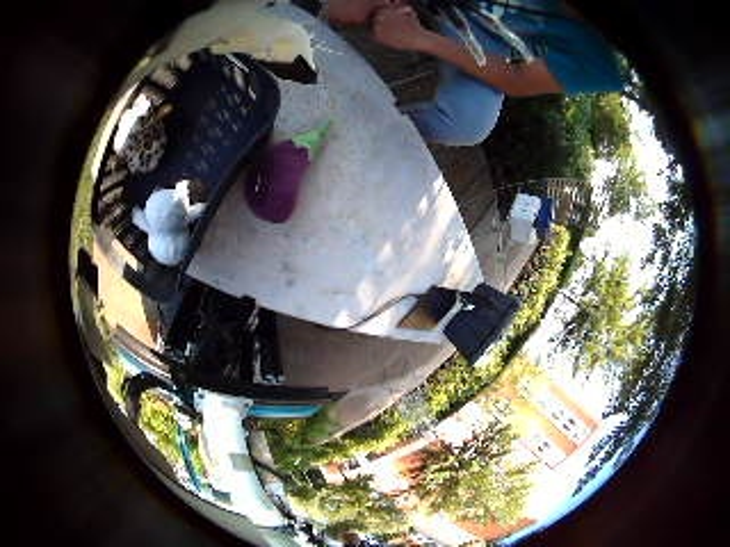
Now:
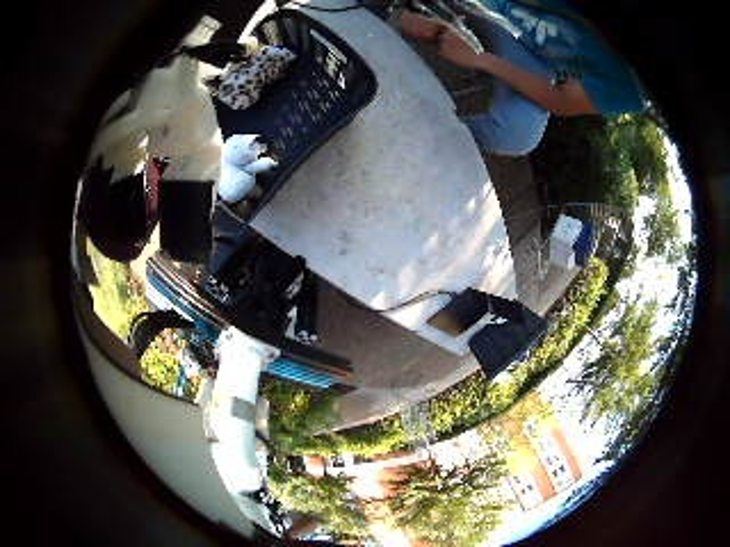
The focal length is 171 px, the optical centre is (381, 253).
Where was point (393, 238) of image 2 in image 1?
[342, 257]
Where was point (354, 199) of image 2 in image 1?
[289, 226]
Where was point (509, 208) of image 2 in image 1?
[463, 194]
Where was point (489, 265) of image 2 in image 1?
[450, 259]
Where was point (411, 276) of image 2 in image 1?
[370, 290]
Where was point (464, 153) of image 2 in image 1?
[408, 150]
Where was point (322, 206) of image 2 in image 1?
[256, 241]
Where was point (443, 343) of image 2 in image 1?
[419, 338]
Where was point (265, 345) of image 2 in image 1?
[236, 398]
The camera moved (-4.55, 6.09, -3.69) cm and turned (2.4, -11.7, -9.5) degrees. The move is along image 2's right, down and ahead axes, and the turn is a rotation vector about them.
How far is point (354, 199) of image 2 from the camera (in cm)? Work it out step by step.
Same point in image 1: (289, 226)
Lens distortion: too large to triangulate
Depth: about 39.4 cm
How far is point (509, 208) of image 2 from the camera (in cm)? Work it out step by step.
Same point in image 1: (463, 194)
Lens distortion: too large to triangulate
Depth: about 116.5 cm
